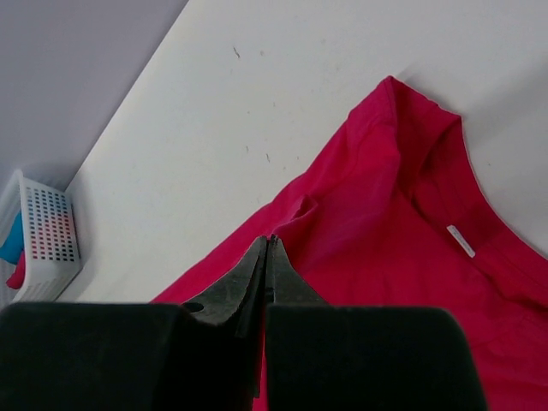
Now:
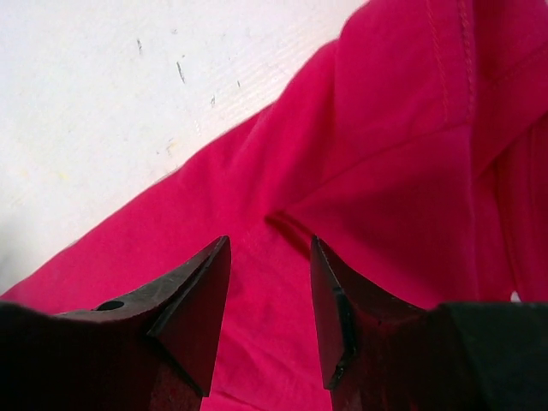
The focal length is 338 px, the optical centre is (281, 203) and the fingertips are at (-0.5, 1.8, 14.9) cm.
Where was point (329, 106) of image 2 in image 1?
[343, 148]
